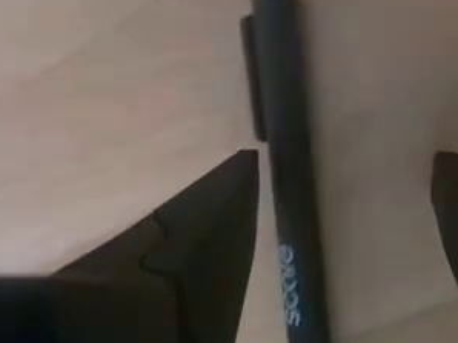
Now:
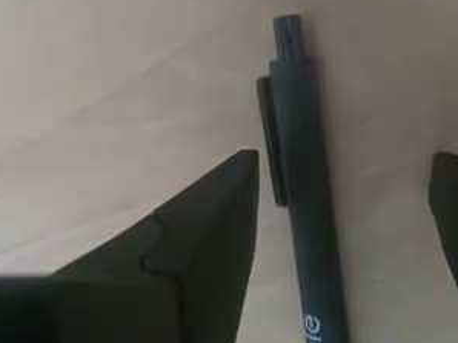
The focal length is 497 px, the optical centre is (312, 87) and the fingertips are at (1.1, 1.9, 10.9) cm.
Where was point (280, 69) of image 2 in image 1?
[262, 8]
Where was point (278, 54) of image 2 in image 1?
out of view
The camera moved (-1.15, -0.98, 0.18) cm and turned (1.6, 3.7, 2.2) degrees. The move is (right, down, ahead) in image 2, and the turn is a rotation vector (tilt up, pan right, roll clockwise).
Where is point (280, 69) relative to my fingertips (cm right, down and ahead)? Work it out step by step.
Match in image 1: (262, 8)
Lens distortion: small
With the camera's turn undone = (262, 8) rotated by (-1.6, -3.7, -2.2) degrees = (227, 24)
Parallax in x = 227 − 280 = -53 px
Pixels from centre = 227 − 312 = -85 px
Depth = (focal length × move right − pixels from centre × move ahead) ÷ parallax = (497 × (-1.15) − (-85) × 0.18) ÷ (-53) = (-571.55 − (-15.3)) ÷ (-53) = -556.25 ÷ (-53) = 10.5 cm
Right of the camera = (x − centre x) × depth ÷ focal length = (280 − 312) × 10.5 ÷ 497 = -0.7 cm
Down from the camera = (y − centre y) × depth ÷ focal length = (69 − 87) × 10.5 ÷ 497 = -0.4 cm
Offset = (right, down, depth) − fingertips = (-0.7, -0.4, 10.5) − (1.1, 1.9, 10.9) = (-1.8, -2.3, -0.4) cm
Between the fingers? no
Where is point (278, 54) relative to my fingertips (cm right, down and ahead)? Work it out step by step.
Match in image 1: out of view, so can't triangulate
Depth ≈ 10.6 cm
Right of the camera = (x − centre x) × depth ÷ focal length = (278 − 312) × 10.6 ÷ 497 = -0.7 cm
Down from the camera = (y − centre y) × depth ÷ focal length = (54 − 87) × 10.6 ÷ 497 = -0.7 cm
Offset = (right, down, depth) − fingertips = (-0.7, -0.7, 10.6) − (1.1, 1.9, 10.9) = (-1.8, -2.6, -0.3) cm
Between the fingers? no
